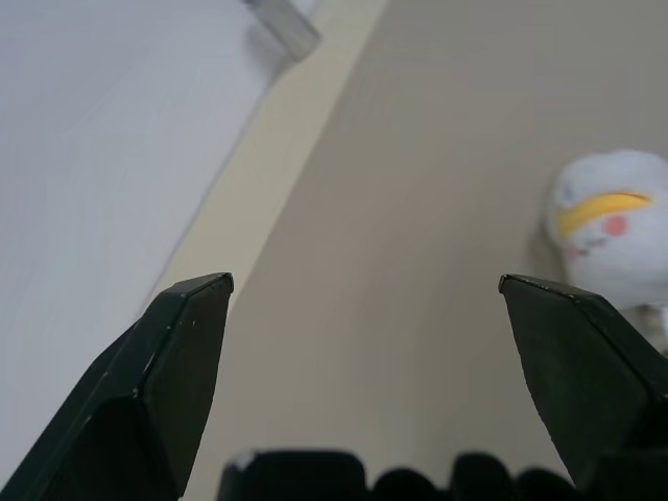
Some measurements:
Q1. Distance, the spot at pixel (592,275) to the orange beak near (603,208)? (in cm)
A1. 3.4 centimetres

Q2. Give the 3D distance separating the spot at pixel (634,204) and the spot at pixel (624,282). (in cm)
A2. 3.8 centimetres

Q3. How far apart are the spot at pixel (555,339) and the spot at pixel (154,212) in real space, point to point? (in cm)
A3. 50.1 centimetres

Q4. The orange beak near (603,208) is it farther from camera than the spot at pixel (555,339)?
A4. Yes

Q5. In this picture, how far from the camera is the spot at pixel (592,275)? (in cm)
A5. 19.9 centimetres

